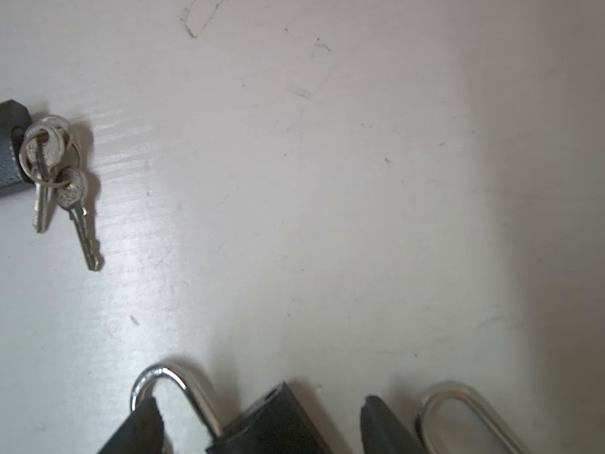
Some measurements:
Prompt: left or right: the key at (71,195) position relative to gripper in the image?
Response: left

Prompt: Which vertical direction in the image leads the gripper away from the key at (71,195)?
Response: down

